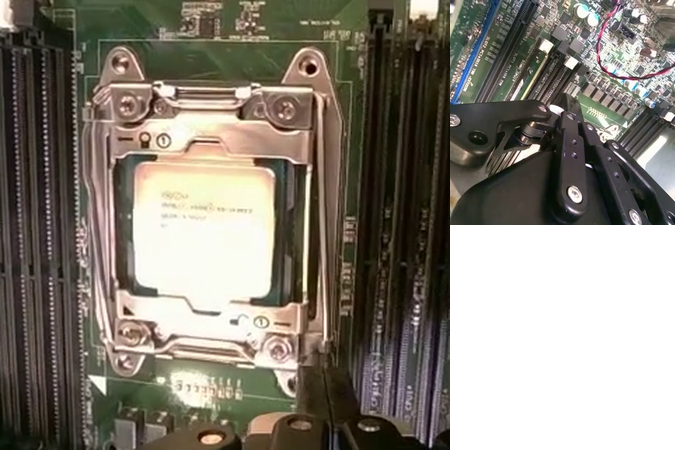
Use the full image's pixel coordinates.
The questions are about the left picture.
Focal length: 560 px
Camera-wise, the spot at column 104, row 417 or the spot at column 250, row 325, which is closer?
That would be the spot at column 250, row 325.
Camera-wise, the spot at column 321, row 71 or the spot at column 102, row 255, which is closer?
That would be the spot at column 321, row 71.
Please report the distance between the lens and the cpu located at column 202, row 233.
Somewhere near 16.0 centimetres.
the depth at the spot at column 431, row 157?
Its depth is about 14.4 centimetres.
